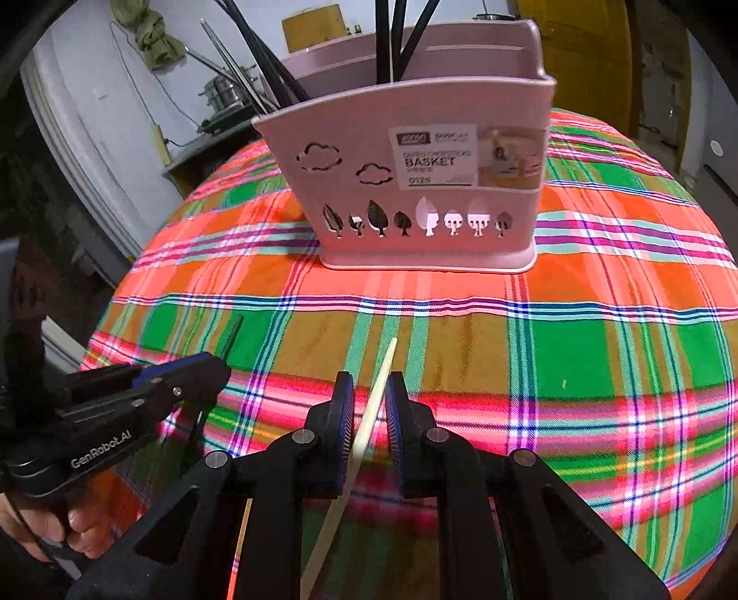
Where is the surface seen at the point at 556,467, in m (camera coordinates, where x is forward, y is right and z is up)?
(0.087, 0.081, -0.067)

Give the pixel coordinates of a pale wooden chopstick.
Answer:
(385,369)

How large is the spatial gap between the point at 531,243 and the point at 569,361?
7.3cm

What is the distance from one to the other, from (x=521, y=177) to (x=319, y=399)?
146 mm

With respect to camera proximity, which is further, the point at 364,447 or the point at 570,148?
the point at 570,148

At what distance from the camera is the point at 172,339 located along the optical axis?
0.194m

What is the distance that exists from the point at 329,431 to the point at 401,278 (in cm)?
11.0

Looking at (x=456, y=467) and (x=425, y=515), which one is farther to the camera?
(x=425, y=515)

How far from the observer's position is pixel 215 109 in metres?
0.971

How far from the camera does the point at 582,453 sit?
3.37 inches

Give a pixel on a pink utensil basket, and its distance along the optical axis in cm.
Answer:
(415,153), 11.3 cm

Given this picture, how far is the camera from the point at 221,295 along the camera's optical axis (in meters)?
0.203

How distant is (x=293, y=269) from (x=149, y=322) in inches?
6.51

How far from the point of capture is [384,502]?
10.1cm

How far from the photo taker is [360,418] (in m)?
0.127

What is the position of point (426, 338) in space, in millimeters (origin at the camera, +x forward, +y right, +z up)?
(142, 30, -14)

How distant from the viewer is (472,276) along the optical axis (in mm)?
156

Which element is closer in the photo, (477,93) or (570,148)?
(477,93)

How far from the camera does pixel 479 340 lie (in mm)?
133
